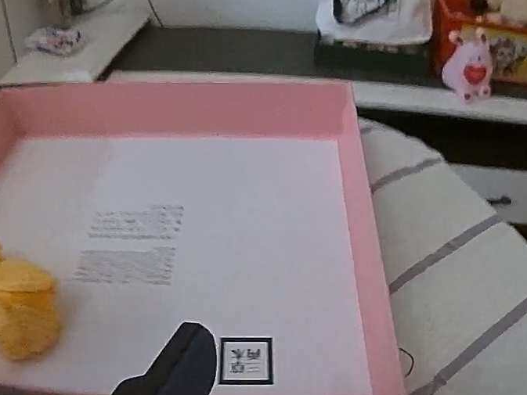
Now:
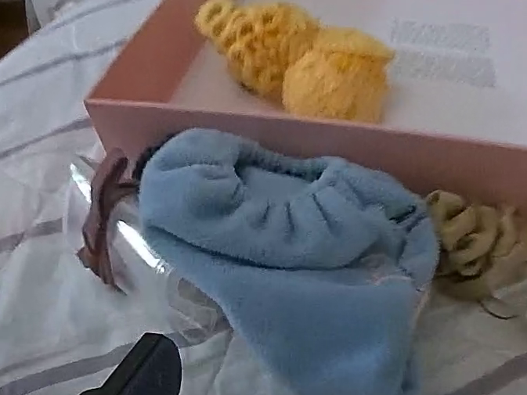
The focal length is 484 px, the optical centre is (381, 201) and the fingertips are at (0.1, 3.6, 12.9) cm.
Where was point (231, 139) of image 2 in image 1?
out of view
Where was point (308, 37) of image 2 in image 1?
out of view
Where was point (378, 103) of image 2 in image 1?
[48, 327]
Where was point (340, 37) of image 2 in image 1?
[8, 275]
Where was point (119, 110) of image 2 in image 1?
out of view
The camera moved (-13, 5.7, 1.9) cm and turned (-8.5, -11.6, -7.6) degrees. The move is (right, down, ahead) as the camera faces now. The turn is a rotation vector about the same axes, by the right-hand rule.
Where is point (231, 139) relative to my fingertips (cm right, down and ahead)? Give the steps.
Match in image 1: out of view, so can't triangulate
Depth by eye ~ 14.6 cm
Right of the camera ~ -4.7 cm
Down from the camera ~ -1.9 cm
Offset = (right, down, depth) - fingertips = (-4.7, -1.9, 14.6) - (0.1, 3.6, 12.9) = (-4.8, -5.5, 1.7) cm
Between the fingers? no
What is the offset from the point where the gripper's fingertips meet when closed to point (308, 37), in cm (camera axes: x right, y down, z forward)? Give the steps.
Match in image 1: out of view, so can't triangulate
Depth by eye ~ 20.2 cm
Right of the camera ~ -3.2 cm
Down from the camera ~ -7.2 cm
Offset = (right, down, depth) - fingertips = (-3.2, -7.2, 20.2) - (0.1, 3.6, 12.9) = (-3.3, -10.8, 7.3) cm
Between the fingers? no
